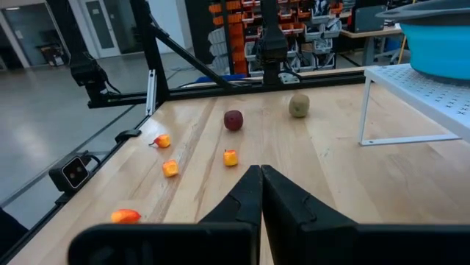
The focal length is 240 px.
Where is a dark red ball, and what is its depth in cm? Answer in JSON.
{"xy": [232, 117], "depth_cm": 52.3}
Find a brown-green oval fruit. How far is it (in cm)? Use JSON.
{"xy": [299, 104], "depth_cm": 54.1}
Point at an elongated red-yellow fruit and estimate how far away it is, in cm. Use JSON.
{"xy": [123, 216], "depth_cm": 31.5}
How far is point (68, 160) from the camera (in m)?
0.407
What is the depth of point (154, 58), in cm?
72.1
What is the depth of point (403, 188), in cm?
32.4
